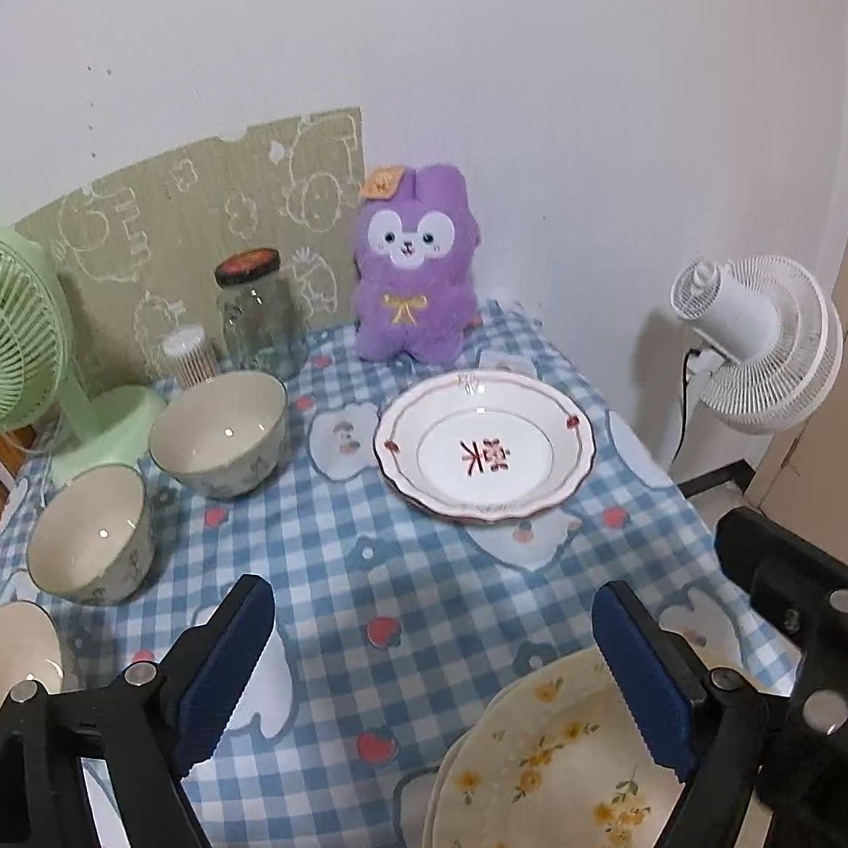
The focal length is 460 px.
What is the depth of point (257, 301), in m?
0.418
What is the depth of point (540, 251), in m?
0.564
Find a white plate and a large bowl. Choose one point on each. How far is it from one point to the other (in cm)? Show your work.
White plate: pixel (477, 445), depth ~ 39.2 cm
Large bowl: pixel (221, 438), depth ~ 38.3 cm
Offset in the image plane ~ 22.9 cm
Depth offset = 39.2 - 38.3 = 0.9 cm
Straight-line distance = sqrt(offset in the image plane**2 + depth offset**2) = sqrt(22.9**2 + 0.9**2) = 22.9 cm
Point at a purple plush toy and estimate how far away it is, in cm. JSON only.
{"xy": [419, 237], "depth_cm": 42.3}
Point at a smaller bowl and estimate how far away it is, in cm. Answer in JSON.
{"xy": [89, 552], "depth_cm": 30.3}
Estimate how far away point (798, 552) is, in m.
0.071
